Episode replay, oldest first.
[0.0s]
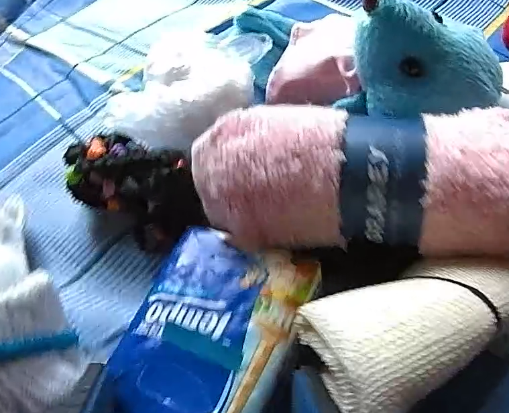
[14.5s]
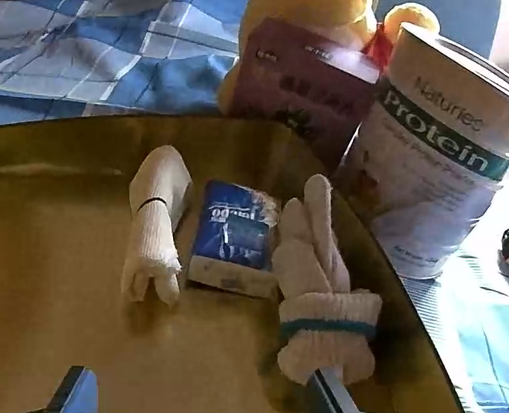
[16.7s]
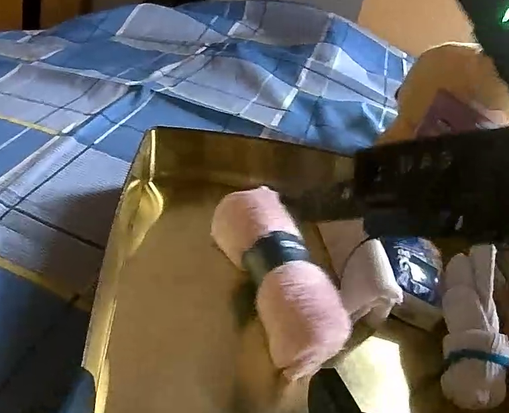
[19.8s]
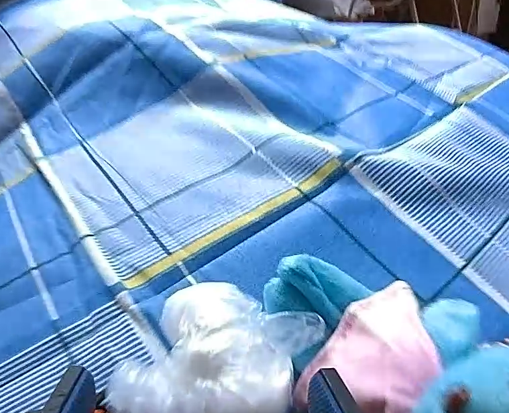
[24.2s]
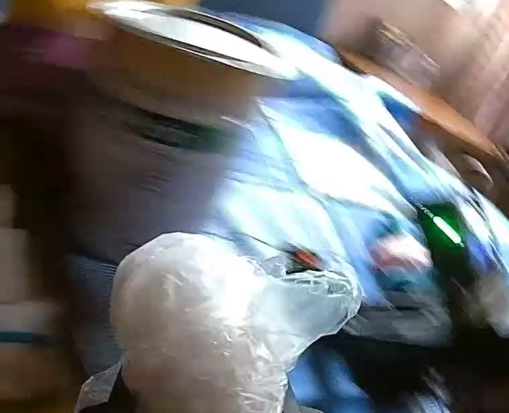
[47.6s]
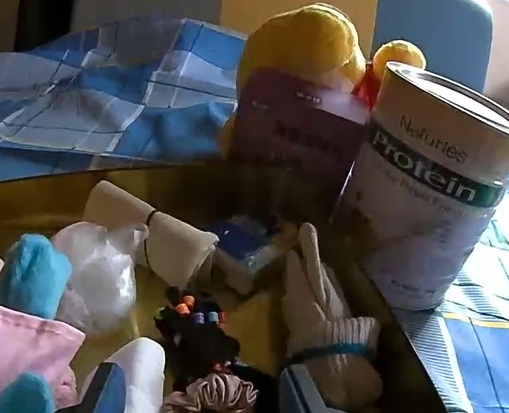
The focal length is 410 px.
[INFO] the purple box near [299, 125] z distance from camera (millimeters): 327
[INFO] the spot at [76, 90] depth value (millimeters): 556
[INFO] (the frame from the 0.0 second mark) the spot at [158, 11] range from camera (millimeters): 313
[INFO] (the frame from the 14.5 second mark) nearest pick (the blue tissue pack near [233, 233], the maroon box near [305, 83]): blue tissue pack
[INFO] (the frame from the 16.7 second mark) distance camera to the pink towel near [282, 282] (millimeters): 213
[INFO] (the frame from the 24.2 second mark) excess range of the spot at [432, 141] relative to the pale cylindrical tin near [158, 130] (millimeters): 1001
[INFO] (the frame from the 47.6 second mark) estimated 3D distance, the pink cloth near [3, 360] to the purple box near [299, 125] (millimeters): 267
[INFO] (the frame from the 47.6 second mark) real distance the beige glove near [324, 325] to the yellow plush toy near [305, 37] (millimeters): 223
